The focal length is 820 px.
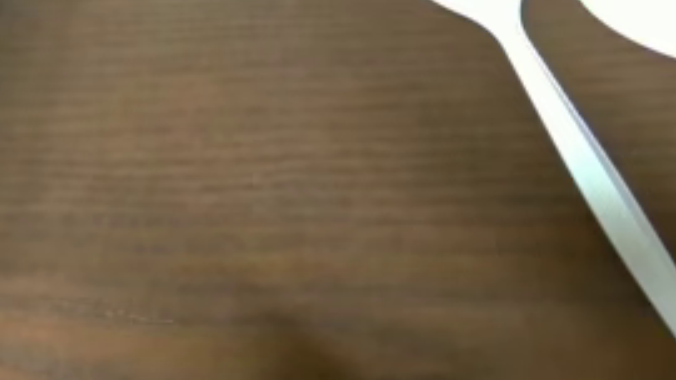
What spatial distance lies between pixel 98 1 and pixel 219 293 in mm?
111

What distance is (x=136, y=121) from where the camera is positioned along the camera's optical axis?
0.232 meters

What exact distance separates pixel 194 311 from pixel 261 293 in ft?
0.057

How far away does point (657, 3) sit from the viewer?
0.795 ft

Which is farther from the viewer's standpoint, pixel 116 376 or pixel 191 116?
pixel 191 116

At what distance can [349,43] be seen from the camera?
0.242m

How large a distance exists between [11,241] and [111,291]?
33 millimetres

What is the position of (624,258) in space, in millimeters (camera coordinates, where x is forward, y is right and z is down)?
(202, 71, 17)

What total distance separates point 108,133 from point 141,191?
23 mm

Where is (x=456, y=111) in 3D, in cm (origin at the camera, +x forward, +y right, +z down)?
(22.8, 3.3, -2.2)

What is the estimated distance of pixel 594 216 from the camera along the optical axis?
209 millimetres

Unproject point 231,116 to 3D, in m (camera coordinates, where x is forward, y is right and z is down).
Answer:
(0.231, -0.030, -0.021)

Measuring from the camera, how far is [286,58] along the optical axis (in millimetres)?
241

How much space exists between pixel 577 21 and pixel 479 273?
88 mm

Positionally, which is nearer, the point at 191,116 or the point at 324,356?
the point at 324,356

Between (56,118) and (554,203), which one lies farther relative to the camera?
(56,118)

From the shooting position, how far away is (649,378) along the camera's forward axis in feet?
0.615

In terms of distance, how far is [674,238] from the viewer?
8.05 inches

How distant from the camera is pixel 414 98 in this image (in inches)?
9.08

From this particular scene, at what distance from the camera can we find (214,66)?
24.1 centimetres
